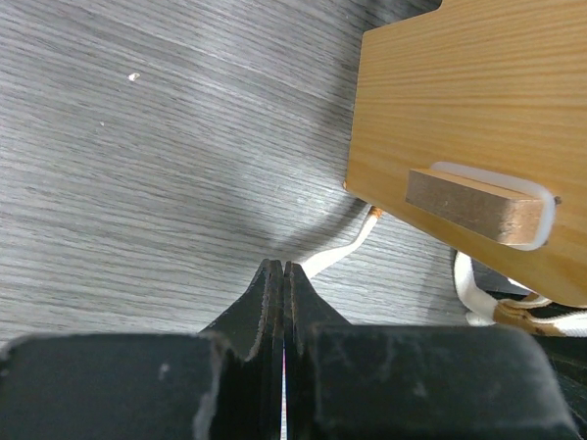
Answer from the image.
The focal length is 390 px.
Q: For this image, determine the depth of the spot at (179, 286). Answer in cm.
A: 15.2 cm.
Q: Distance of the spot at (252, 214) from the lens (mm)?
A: 153 mm.
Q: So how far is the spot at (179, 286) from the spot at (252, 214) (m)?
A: 0.041 m.
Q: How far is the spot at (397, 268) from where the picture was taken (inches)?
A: 7.2 in.
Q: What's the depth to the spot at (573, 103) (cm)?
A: 7.0 cm.
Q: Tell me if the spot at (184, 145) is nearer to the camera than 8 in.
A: Yes.
